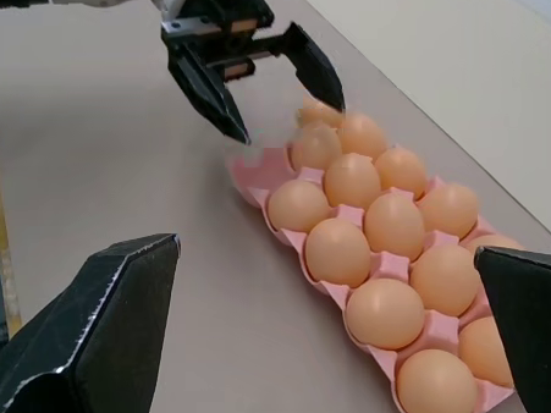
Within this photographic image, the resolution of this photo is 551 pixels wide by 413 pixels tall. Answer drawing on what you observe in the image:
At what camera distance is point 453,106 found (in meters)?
0.501

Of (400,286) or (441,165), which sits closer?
(400,286)

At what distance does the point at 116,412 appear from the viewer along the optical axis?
2.62 inches

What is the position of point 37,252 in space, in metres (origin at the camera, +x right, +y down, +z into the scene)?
(-0.149, 0.029, 0.309)

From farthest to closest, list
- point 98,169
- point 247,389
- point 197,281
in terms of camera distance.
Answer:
point 98,169
point 197,281
point 247,389

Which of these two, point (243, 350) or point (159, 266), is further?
point (243, 350)

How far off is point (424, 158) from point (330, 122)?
0.096 metres

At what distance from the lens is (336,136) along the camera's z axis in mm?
378

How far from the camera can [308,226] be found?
305 millimetres

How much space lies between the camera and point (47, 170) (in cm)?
36.5

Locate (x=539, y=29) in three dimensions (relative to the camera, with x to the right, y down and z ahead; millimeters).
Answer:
(386, -259, 701)

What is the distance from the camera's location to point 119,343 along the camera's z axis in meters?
0.068

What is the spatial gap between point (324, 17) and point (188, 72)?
0.380 m

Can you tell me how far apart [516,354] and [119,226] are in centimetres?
28.8

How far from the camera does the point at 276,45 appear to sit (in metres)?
0.361

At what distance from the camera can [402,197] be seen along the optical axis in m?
0.319

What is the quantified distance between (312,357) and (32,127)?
11.45 inches

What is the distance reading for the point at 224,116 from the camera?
0.295 meters

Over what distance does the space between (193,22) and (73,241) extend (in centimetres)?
16.0

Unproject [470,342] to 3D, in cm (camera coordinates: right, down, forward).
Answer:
(10.6, 7.4, 25.7)

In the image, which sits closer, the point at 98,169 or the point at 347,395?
the point at 347,395

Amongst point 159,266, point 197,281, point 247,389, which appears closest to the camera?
point 159,266

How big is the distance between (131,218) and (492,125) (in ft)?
1.182
